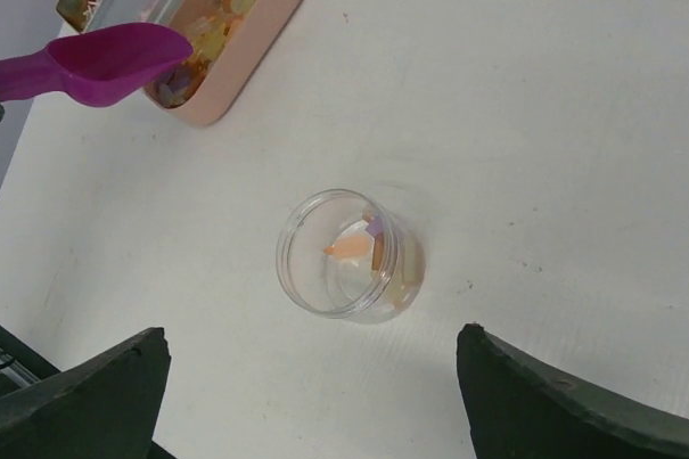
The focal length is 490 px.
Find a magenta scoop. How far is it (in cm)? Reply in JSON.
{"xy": [95, 65], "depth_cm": 38.1}
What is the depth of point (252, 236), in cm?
43.0
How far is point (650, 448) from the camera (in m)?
0.06
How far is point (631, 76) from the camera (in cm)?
29.9
